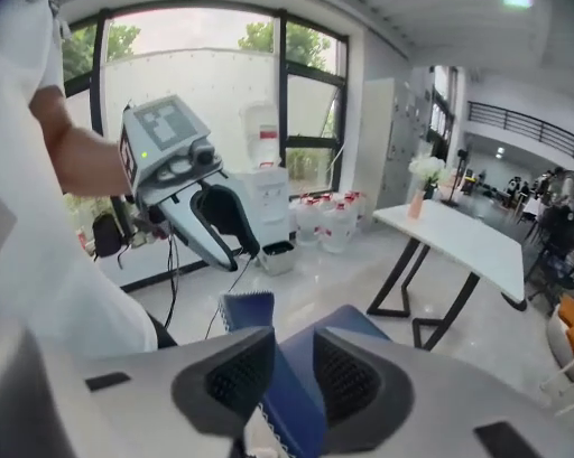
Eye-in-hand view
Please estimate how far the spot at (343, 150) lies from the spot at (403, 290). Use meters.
1.90
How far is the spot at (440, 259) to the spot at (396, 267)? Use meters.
1.42
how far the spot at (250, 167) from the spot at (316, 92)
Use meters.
1.42
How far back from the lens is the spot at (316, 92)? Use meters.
1.75
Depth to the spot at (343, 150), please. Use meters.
2.18
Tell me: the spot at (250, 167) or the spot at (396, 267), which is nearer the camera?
spot at (396, 267)
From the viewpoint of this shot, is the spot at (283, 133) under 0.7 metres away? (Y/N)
N
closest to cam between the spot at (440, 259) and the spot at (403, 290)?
spot at (403, 290)
